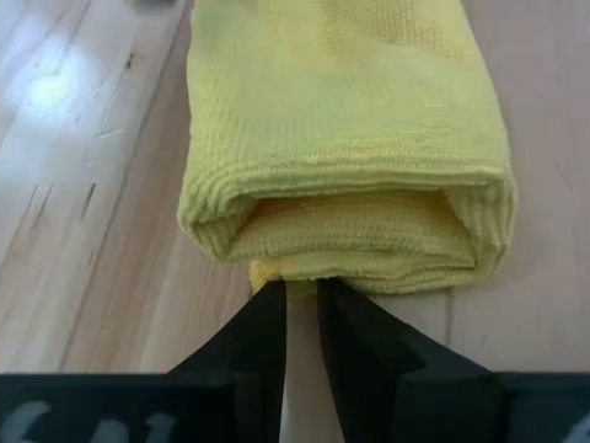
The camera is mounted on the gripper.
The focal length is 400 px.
[INFO] distance from camera to the surface at (257, 353): 6.3 cm
[INFO] spatial distance the surface at (73, 406) to the surface at (162, 281): 10.1 cm
[INFO] the surface at (257, 353) to the surface at (471, 219) dist: 5.3 cm
[INFO] the surface at (208, 267) distance to camera: 12.8 cm
[INFO] camera depth of the surface at (444, 165): 7.5 cm
[INFO] 3D dist the surface at (119, 76) to the surface at (444, 165): 17.2 cm
[INFO] foreground pick, the surface at (471, 219) vs the surface at (73, 406): The surface at (73, 406)
